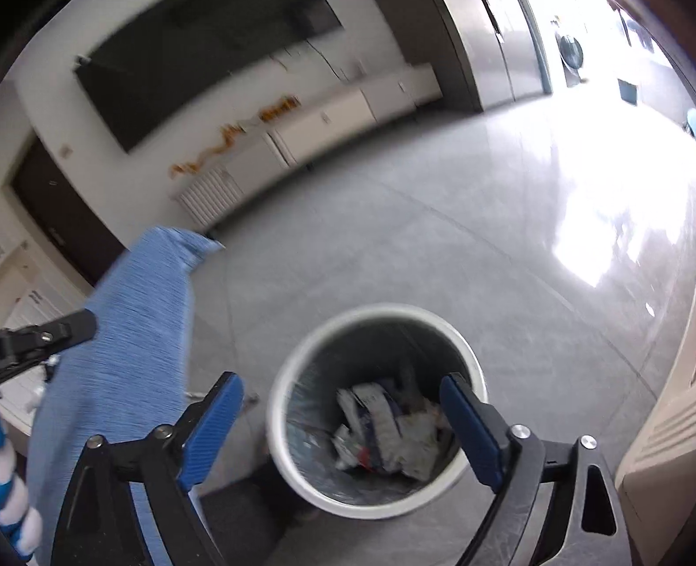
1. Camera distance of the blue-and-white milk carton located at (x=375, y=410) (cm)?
36.1cm
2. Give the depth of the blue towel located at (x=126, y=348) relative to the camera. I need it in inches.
7.9in
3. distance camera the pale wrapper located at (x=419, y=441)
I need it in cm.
31.6cm
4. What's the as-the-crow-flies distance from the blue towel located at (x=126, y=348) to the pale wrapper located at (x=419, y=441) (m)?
0.375m
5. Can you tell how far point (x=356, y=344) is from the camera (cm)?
37.0cm
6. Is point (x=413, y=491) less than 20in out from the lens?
Yep
